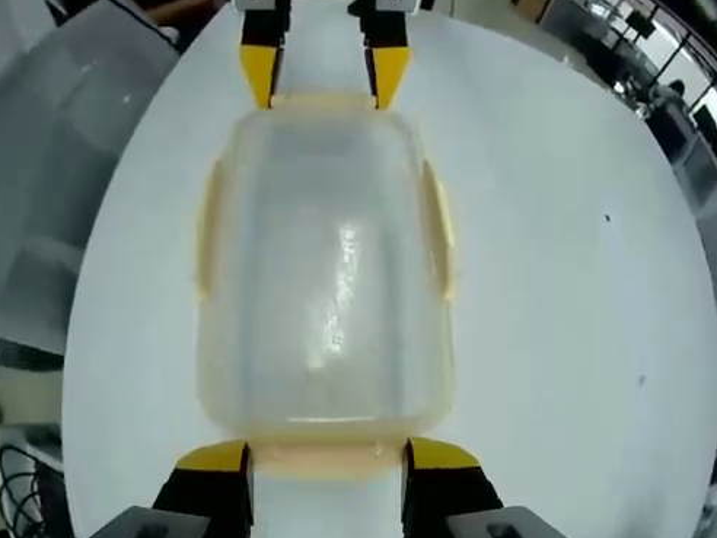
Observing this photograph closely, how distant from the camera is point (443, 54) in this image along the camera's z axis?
1.262ft

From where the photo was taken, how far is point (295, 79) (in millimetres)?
309

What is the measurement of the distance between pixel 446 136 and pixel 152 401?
0.365m

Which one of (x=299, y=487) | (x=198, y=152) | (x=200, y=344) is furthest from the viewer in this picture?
(x=198, y=152)

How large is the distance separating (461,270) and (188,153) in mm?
270

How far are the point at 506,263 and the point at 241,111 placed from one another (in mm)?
299

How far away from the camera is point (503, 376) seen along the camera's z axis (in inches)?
8.50

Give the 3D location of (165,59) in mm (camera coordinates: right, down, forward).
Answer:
(-279, -335, 322)

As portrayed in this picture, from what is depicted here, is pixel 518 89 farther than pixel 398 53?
Yes

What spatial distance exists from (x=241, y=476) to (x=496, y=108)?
448 mm

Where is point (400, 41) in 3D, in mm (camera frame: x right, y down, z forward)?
(27, -126, 136)

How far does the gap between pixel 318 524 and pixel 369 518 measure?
3.6cm

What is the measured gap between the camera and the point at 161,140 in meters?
0.256

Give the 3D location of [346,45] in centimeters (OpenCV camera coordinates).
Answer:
(-0.7, -31.7, 35.4)

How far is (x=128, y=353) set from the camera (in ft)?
0.597

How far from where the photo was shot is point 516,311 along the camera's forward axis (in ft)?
0.780

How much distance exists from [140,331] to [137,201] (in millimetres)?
124

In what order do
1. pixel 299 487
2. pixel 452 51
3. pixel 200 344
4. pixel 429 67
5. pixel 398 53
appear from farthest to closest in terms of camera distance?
pixel 452 51, pixel 429 67, pixel 200 344, pixel 299 487, pixel 398 53

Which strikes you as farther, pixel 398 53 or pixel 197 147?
pixel 197 147

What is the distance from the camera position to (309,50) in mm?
340

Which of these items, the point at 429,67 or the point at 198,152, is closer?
the point at 198,152

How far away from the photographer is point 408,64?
35.2 centimetres

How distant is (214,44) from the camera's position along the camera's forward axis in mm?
336
